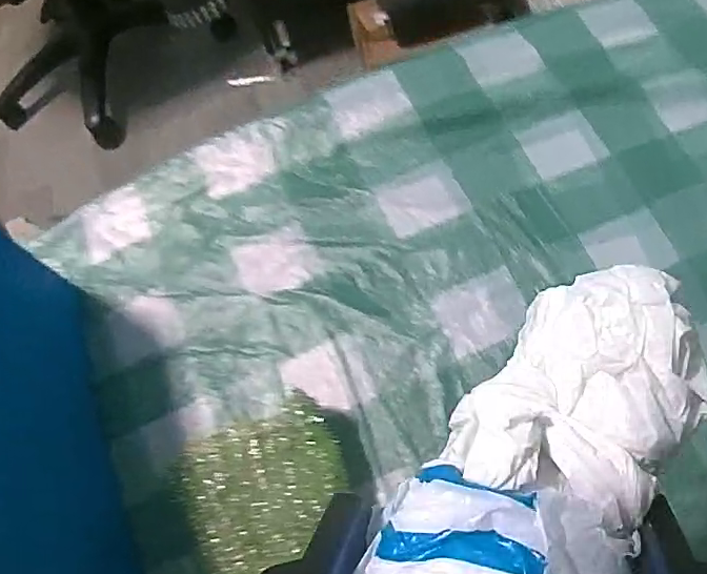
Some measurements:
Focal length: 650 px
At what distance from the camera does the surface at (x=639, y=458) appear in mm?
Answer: Around 93mm.
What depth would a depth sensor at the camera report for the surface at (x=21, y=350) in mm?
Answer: Around 221mm.
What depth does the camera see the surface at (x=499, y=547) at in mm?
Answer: Around 83mm.
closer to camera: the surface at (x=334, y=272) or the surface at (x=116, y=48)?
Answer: The surface at (x=334, y=272).
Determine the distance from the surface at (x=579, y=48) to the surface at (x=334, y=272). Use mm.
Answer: Around 159mm.
